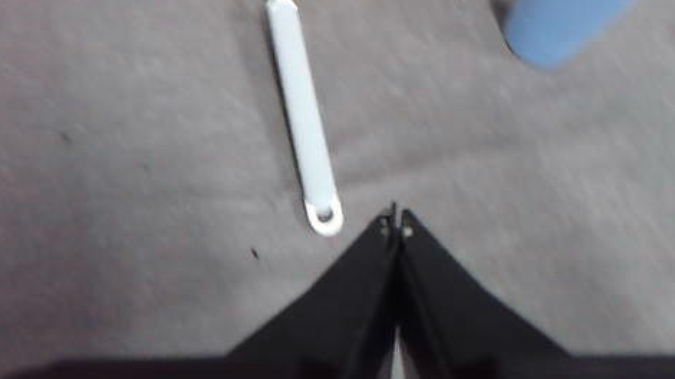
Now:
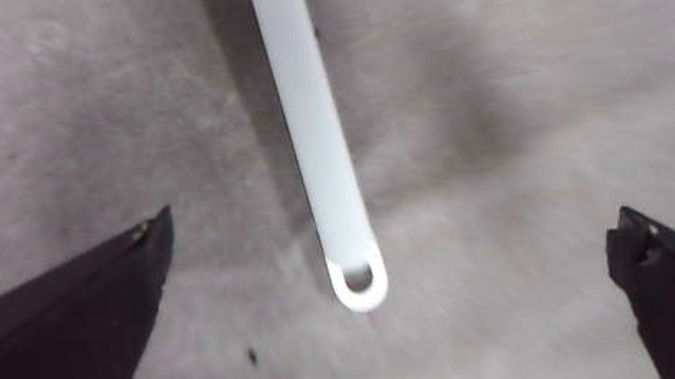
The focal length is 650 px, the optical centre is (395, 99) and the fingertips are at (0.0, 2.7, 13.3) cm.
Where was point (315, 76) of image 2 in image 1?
[311, 104]
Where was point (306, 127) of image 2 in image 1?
[303, 129]
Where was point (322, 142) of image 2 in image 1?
[312, 138]
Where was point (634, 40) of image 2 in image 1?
[489, 121]
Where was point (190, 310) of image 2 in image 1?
[218, 221]
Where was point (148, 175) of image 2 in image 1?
[201, 146]
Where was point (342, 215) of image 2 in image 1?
[319, 178]
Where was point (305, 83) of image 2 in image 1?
[305, 107]
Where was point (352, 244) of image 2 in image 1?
[323, 195]
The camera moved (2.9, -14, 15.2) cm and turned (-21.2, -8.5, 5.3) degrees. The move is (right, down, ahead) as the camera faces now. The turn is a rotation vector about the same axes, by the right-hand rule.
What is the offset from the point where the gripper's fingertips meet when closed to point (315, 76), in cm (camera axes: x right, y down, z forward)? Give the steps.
In image 1: (311, 104)
Lens distortion: small
Corrected for the turn = (311, 104) rotated by (21.2, 8.5, -5.3) degrees = (396, -143)
Shift in y = -143 - 76 = -219 px
Pixels from centre = -143 - 99 = -242 px
Depth = (focal length * move down - pixels from centre * move ahead) / shift = (650 * (-14) - (-242) * 15.2) / (-219) = (-9100 - (-3678.4)) / (-219) = -5421.6 / (-219) = 24.8 cm
Right of the camera = (x - centre x) * depth / focal length = (315 - 395) * 24.8 / 650 = -3.1 cm
Down from the camera = (y - centre y) * depth / focal length = (76 - 99) * 24.8 / 650 = -0.9 cm
Offset = (right, down, depth) - fingertips = (-3.1, -0.9, 24.8) - (0.0, 2.7, 13.3) = (-3.1, -3.6, 11.5) cm
Between the fingers? no
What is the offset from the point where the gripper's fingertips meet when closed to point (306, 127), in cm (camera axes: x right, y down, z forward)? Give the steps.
In image 1: (303, 129)
Lens distortion: small
Corrected for the turn = (303, 129) rotated by (21.2, 8.5, -5.3) degrees = (391, -114)
Shift in y = -114 - 127 = -241 px
Pixels from centre = -114 - 99 = -213 px
Depth = (focal length * move down - pixels from centre * move ahead) / shift = (650 * (-14) - (-213) * 15.2) / (-241) = (-9100 - (-3237.6)) / (-241) = -5862.4 / (-241) = 24.3 cm
Right of the camera = (x - centre x) * depth / focal length = (306 - 395) * 24.3 / 650 = -3.3 cm
Down from the camera = (y - centre y) * depth / focal length = (127 - 99) * 24.3 / 650 = 1.0 cm
Offset = (right, down, depth) - fingertips = (-3.3, 1.0, 24.3) - (0.0, 2.7, 13.3) = (-3.3, -1.7, 11.0) cm
Between the fingers? no
